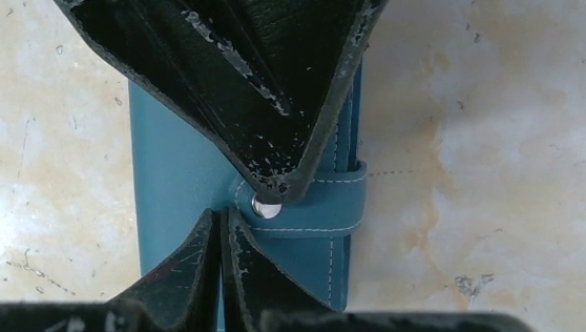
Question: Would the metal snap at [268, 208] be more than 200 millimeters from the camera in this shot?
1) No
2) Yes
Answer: 1

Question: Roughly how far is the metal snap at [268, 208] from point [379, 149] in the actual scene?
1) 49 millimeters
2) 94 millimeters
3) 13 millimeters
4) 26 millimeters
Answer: 1

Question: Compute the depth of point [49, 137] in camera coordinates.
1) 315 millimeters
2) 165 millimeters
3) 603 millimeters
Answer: 2

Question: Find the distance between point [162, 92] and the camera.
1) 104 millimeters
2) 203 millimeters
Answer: 1

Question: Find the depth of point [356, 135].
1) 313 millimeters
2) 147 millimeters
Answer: 2

